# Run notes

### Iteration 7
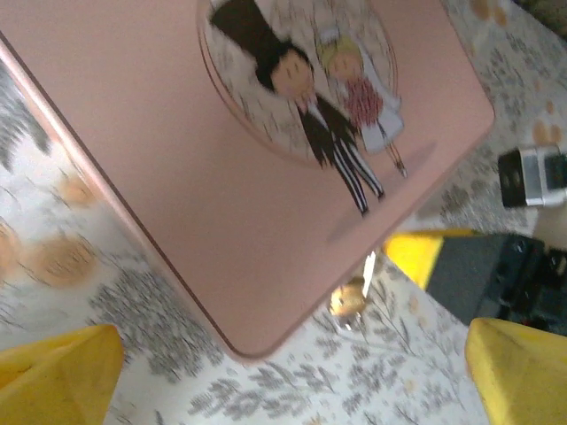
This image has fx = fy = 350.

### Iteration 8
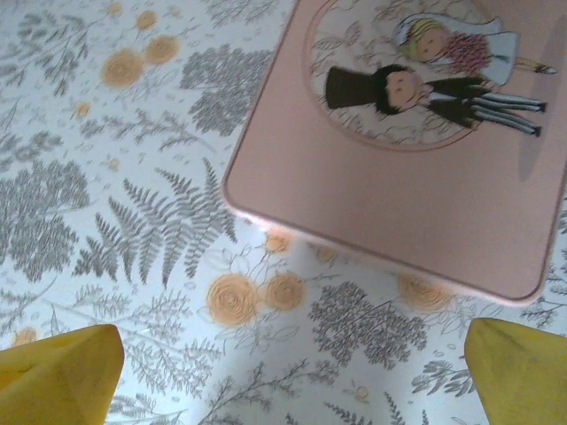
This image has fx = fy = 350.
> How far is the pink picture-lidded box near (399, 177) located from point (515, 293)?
~8.2 centimeters
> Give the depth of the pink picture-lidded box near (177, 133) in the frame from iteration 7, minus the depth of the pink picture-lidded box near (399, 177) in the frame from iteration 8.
-5.2 centimeters
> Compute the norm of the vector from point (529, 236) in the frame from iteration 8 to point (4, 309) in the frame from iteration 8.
~38.4 centimeters
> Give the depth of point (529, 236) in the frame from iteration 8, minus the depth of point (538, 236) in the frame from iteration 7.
-24.1 centimeters
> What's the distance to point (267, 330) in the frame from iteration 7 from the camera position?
~14.7 centimeters
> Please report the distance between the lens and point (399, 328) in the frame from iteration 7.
~29.4 centimeters
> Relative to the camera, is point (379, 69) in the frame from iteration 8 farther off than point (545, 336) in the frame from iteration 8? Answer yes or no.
yes
